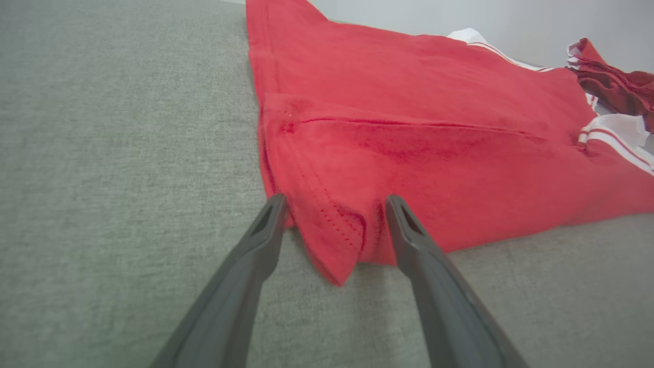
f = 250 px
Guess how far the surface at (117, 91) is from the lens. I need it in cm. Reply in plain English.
Depth: 13.1 cm.
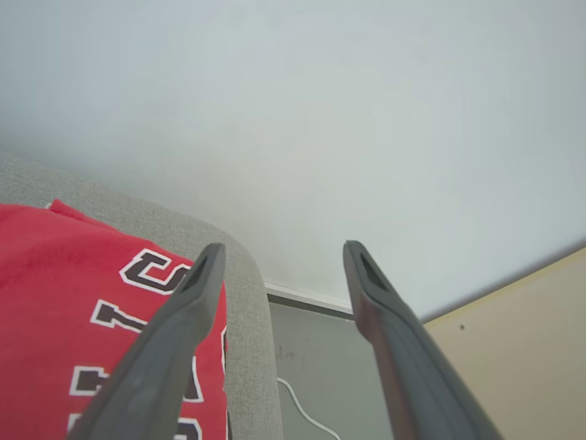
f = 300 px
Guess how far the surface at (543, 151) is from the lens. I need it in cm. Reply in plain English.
Depth: 47.5 cm.
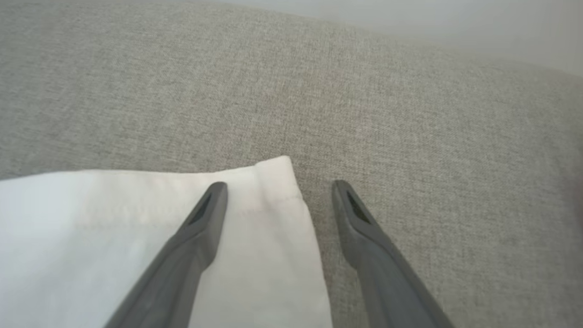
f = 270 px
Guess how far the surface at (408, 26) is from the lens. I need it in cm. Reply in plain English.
Depth: 32.5 cm.
